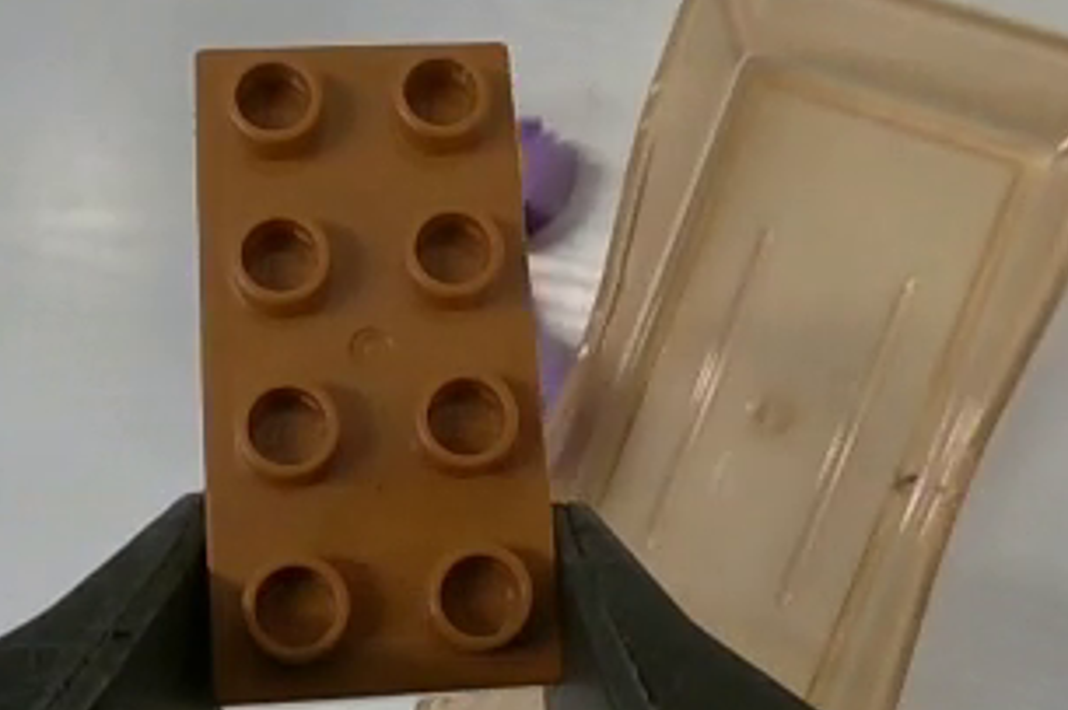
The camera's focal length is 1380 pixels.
1. Relative to where the empty orange-amber bin at column 849, row 351 is, is the orange eight-stud brick at column 369, row 372 farther from the lens or closer to it?
closer
2. What horizontal direction, left or right, takes the empty orange-amber bin at column 849, row 351 to the orange eight-stud brick at column 369, row 372 in this picture?
left
3. Would a 7 cm gap between the fingers be too small for the orange eight-stud brick at column 369, row 372? Yes or no?
no
